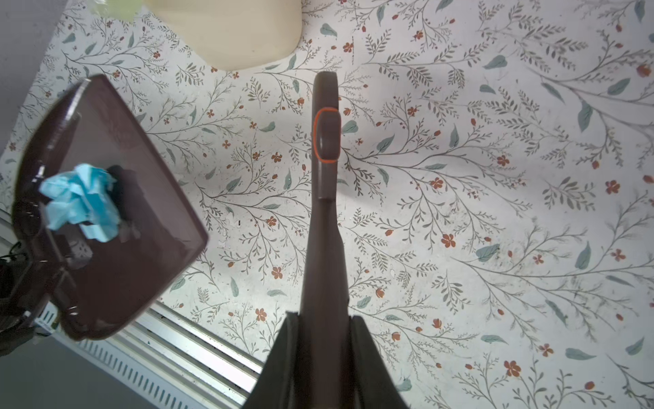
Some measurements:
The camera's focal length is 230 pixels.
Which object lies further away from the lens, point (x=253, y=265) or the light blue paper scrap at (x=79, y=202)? Point (x=253, y=265) is further.
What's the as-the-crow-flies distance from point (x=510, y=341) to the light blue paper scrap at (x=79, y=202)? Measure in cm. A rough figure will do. Somewhere around 46 centimeters.
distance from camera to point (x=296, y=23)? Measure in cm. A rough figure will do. Maybe 35 centimeters.
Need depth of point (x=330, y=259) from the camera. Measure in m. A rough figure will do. I'd estimate 0.11 meters.
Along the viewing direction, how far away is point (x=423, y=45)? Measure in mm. 349 millimeters from the camera.
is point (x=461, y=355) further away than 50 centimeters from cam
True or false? false
